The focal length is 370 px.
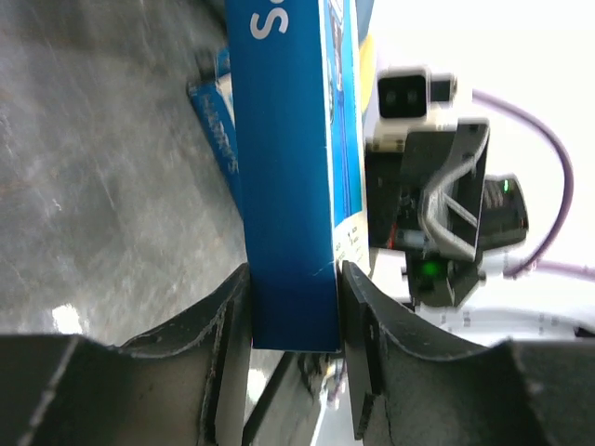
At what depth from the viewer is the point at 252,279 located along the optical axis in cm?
12.7

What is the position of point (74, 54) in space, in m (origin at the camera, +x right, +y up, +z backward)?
(-0.138, 0.103, -0.218)

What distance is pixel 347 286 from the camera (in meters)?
0.117

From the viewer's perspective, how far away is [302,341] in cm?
12.7

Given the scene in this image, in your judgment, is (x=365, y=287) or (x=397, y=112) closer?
(x=365, y=287)

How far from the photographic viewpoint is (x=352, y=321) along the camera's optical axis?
0.105 metres

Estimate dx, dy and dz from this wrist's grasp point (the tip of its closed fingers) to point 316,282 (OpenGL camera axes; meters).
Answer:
(0.006, -0.001, 0.026)

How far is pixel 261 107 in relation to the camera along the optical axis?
0.118 m

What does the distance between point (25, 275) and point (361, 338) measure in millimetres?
169

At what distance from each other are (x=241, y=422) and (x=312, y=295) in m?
0.044

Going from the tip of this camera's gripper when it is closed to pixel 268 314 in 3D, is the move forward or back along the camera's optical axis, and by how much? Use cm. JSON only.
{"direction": "back", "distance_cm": 2.2}

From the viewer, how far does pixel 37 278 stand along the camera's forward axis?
0.178 meters

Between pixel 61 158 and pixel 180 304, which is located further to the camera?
pixel 180 304

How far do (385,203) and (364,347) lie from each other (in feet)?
0.671

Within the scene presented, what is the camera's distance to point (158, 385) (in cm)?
4.9

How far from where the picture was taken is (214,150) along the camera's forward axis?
0.352 metres

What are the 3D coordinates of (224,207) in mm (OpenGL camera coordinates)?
(-77, 17, -360)

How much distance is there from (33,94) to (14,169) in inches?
1.74

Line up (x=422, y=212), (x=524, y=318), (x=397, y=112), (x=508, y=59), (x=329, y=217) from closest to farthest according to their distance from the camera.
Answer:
(x=329, y=217) → (x=422, y=212) → (x=397, y=112) → (x=524, y=318) → (x=508, y=59)

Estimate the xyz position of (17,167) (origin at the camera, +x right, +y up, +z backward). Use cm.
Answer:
(-14.0, 2.8, -17.7)

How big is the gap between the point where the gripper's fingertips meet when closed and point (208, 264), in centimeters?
18.9

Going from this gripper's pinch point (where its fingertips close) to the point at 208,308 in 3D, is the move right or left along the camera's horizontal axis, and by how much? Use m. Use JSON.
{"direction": "left", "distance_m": 0.023}

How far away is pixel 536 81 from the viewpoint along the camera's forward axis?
2.169 feet

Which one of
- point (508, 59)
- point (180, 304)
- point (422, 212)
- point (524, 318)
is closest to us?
point (422, 212)

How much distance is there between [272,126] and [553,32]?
2.463 feet

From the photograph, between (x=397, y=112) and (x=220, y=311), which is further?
(x=397, y=112)

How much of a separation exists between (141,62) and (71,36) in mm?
60
